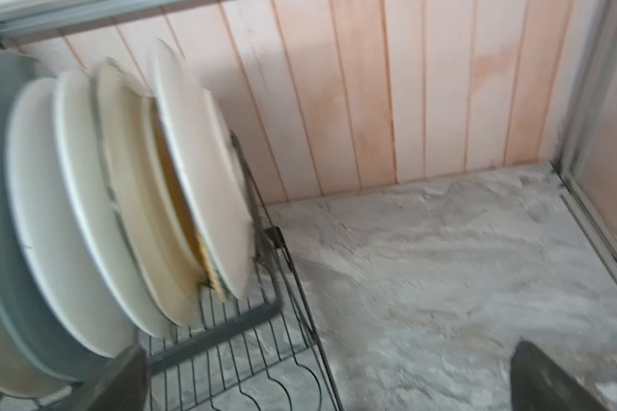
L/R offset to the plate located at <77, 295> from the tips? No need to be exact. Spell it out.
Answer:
Fourteen centimetres left.
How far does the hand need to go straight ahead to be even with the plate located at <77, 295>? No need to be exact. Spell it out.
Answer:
Nine centimetres.
